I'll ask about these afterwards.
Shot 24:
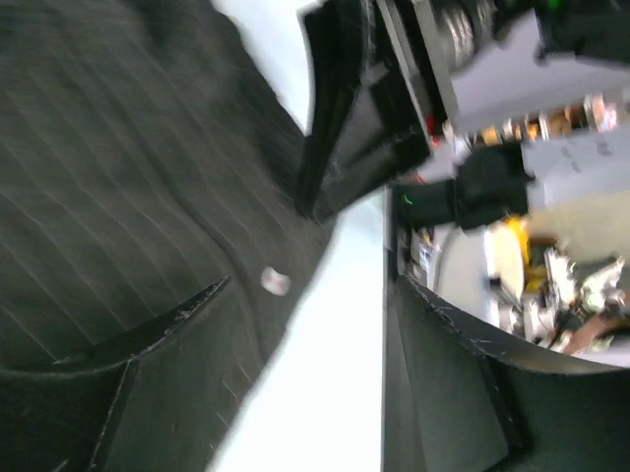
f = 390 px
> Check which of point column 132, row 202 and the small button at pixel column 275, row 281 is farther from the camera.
the small button at pixel column 275, row 281
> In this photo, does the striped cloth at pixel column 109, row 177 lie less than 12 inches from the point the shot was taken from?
yes
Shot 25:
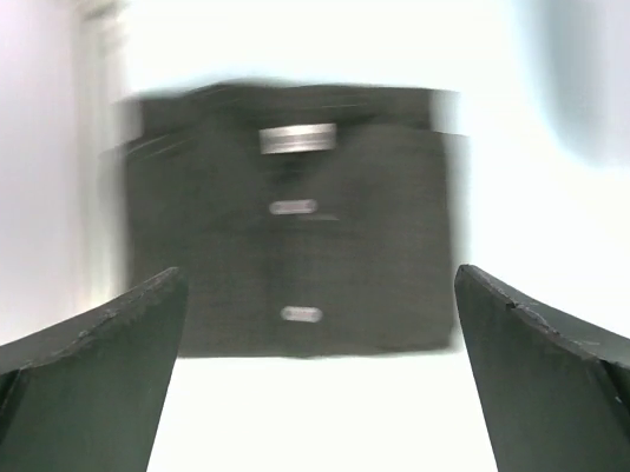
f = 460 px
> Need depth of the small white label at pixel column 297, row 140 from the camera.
14.4 inches
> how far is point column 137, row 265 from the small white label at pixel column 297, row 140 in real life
6.5 inches
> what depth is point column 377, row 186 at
14.5 inches
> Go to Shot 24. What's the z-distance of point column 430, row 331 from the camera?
4.0 inches
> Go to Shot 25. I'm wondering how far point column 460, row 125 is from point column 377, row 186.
3.8 inches
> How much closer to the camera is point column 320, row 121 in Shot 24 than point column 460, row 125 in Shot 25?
6.5 inches
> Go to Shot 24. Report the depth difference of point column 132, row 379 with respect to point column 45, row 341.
-2.8 inches
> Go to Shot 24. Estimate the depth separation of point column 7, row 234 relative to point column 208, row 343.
0.8 inches
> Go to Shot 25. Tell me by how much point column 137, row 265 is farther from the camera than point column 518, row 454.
10.8 inches
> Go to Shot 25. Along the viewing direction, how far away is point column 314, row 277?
14.5 inches
